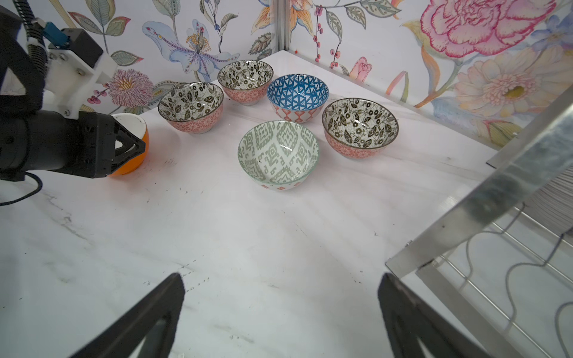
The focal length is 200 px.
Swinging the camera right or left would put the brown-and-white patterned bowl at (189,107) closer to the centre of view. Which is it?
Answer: left
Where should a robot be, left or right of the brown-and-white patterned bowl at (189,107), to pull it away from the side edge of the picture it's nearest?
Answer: right
